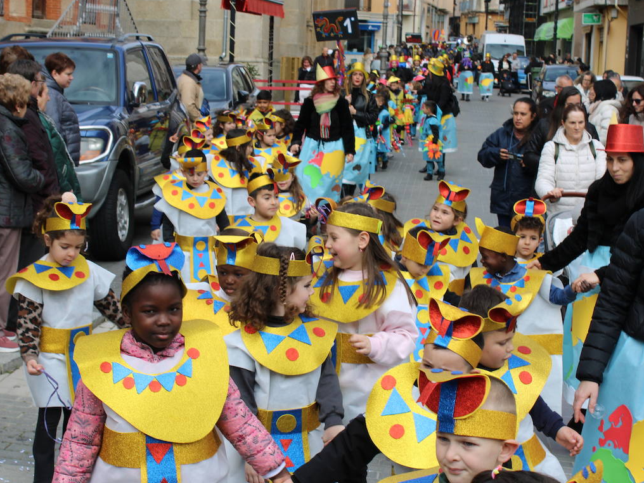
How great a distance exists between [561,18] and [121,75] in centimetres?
5453

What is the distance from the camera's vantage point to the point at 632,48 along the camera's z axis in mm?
40665

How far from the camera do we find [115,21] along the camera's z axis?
23.9 metres

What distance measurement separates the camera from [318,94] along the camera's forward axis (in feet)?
38.3

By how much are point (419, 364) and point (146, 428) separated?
911 millimetres

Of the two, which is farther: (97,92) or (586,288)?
(97,92)

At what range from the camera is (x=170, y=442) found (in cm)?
336

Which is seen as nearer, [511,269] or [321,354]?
[321,354]

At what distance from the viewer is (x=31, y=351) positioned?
4.75 m

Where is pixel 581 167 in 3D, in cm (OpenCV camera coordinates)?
(193, -55, 775)

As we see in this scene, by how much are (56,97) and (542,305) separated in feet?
15.3

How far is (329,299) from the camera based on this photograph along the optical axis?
4706 millimetres

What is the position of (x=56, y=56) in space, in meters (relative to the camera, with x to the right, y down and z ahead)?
(-2.28, -1.59, 8.89)

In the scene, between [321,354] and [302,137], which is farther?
[302,137]

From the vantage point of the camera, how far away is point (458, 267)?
670 centimetres

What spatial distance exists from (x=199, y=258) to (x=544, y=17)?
66840 millimetres

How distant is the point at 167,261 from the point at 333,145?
27.5 feet

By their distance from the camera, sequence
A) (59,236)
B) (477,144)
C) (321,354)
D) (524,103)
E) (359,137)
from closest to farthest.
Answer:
(321,354)
(59,236)
(524,103)
(359,137)
(477,144)

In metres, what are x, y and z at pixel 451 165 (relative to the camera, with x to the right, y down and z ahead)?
(2.48, -1.45, 19.91)

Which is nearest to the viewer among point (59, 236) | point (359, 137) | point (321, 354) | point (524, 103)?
point (321, 354)

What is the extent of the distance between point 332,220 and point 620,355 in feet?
4.68

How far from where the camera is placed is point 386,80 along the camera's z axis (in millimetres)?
23544

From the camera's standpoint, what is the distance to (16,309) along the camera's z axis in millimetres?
7529
